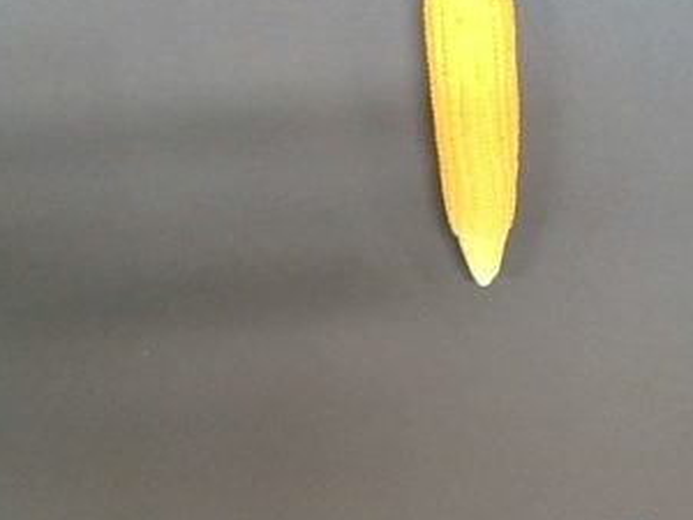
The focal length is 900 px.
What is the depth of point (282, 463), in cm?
59.9
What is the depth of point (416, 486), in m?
0.596
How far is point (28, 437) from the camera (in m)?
0.609
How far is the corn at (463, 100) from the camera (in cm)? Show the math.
Actual size ≈ 4.8 cm
Edges: (433, 102), (518, 97)
Size in the image = √((518 − 433)² + (102 − 97)²) = 85 px
Distance from the camera = focal length × actual size / size in the image = 900 × 4.8 / 85 = 50.8 cm
